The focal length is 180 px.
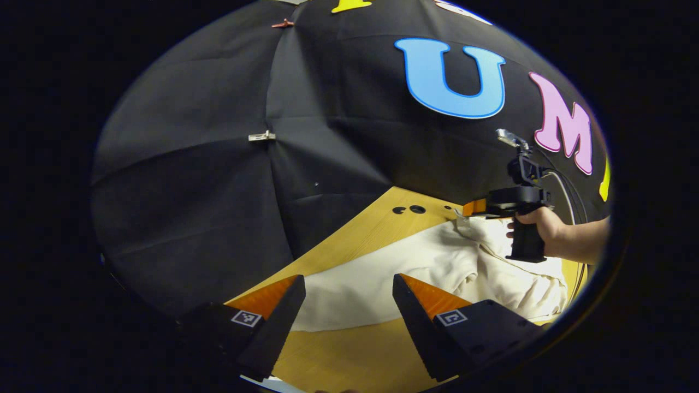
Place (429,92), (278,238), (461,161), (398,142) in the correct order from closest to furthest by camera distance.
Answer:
(429,92), (461,161), (398,142), (278,238)

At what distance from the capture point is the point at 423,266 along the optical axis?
0.31 metres

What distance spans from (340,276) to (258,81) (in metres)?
0.76

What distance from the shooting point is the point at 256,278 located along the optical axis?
0.62 m

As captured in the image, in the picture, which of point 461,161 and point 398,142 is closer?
point 461,161

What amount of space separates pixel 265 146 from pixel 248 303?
61.7 cm

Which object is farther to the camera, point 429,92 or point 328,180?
point 328,180

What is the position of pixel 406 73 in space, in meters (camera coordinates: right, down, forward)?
(0.169, -0.423, 0.363)

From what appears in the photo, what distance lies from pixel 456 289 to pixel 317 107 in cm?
74.3

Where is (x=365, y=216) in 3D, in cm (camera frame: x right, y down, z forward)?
(4.7, 5.2, 48.1)

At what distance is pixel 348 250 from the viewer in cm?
35.3

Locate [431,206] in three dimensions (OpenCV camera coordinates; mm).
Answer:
(283, 23, 552)

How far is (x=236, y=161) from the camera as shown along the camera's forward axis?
503 mm

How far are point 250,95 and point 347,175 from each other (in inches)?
20.95

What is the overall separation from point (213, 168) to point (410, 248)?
0.65 meters

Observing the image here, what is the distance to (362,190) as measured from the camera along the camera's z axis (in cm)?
71.6

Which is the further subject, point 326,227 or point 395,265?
point 326,227

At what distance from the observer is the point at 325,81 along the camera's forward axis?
0.50m

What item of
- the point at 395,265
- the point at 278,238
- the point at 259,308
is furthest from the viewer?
the point at 278,238

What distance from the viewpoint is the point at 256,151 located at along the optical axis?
0.54 m

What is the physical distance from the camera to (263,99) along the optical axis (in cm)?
49.4

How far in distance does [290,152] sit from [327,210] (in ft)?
1.03

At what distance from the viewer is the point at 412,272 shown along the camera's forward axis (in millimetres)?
293
